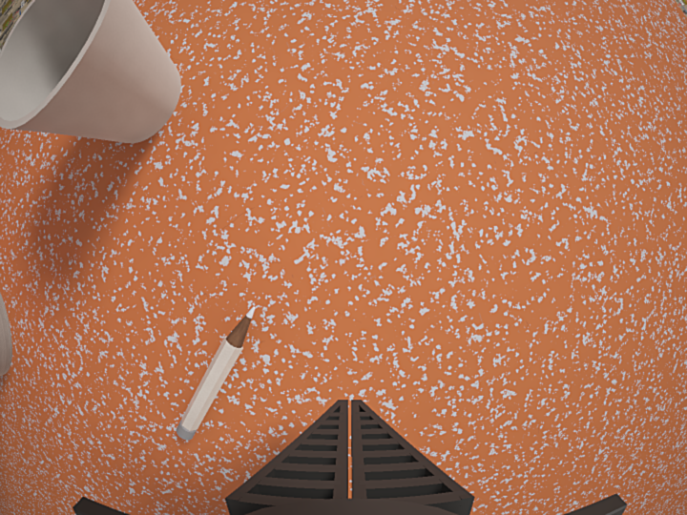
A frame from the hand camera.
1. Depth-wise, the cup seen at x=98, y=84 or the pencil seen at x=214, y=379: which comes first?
the cup
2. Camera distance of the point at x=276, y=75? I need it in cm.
approximately 14.4 centimetres
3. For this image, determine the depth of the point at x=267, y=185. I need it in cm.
approximately 14.8 centimetres
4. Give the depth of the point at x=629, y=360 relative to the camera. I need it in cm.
approximately 14.7 centimetres
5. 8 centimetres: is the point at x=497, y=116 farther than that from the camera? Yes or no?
yes
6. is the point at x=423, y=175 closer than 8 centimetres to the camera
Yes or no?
no
